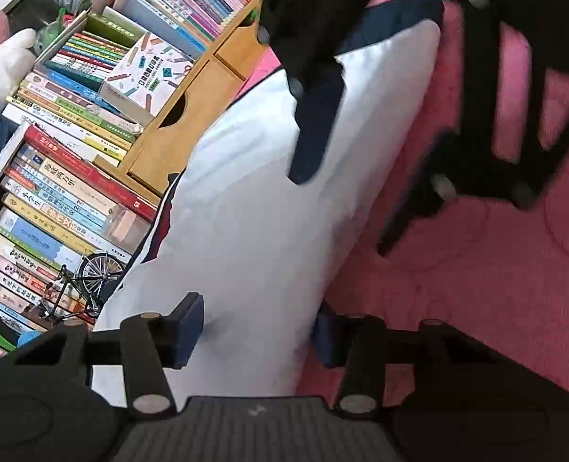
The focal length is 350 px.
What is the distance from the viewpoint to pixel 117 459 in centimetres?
4.3

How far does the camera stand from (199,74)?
1.575 ft

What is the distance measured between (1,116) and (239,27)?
0.416 meters

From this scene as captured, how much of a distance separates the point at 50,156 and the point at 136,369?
0.430 m

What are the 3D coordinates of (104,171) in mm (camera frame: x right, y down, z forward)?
(-234, -77, 411)

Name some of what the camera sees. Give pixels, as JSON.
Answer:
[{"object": "pink mat", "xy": [492, 288]}, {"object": "folded white garment", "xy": [257, 203]}]

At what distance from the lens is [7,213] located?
361 mm

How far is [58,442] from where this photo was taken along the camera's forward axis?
1.66 inches

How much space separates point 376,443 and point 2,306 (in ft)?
1.515

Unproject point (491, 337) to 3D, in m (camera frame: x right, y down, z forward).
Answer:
(0.075, 0.039, 0.106)

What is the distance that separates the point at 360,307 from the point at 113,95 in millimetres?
443

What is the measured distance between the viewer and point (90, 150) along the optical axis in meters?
0.449

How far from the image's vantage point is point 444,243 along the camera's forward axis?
0.466 feet

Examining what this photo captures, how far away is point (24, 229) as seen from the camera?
1.238 ft

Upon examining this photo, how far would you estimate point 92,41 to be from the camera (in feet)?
1.441

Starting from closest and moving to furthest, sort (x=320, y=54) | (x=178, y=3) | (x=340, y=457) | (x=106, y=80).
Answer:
(x=340, y=457)
(x=320, y=54)
(x=106, y=80)
(x=178, y=3)

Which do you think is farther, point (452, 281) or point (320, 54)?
point (452, 281)

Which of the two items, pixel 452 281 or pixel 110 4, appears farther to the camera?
pixel 110 4
